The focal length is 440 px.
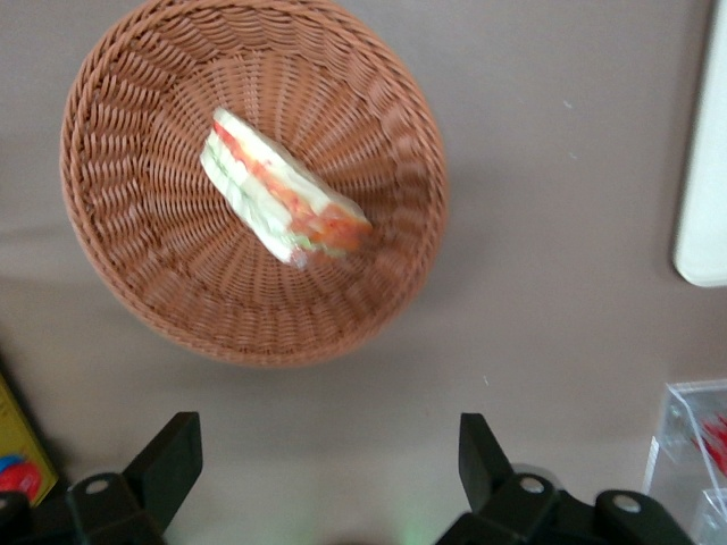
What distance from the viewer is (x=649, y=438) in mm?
492

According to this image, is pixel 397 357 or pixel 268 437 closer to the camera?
pixel 397 357

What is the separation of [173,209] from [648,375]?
0.498 m

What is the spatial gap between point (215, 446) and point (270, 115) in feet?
1.196

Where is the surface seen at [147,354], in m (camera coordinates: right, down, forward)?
(-0.225, 0.078, 0.450)

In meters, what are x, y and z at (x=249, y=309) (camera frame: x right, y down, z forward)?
(-0.110, 0.029, 0.413)

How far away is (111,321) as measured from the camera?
1.427 ft

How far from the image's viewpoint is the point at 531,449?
1.633 ft

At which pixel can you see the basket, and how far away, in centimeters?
(147, 260), 38.6 centimeters

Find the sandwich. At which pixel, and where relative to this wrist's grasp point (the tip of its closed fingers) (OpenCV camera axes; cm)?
(280, 193), offset (-4.6, -10.9, 13.0)

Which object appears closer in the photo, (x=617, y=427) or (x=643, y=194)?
(x=643, y=194)

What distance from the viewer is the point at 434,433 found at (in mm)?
488

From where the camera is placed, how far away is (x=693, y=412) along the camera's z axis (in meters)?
0.446

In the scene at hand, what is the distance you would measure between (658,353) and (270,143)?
428mm

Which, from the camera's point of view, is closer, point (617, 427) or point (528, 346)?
point (528, 346)

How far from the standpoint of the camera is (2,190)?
0.384 m

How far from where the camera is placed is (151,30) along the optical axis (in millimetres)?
299

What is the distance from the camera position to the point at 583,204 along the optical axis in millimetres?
389

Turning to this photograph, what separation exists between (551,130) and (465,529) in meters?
0.356
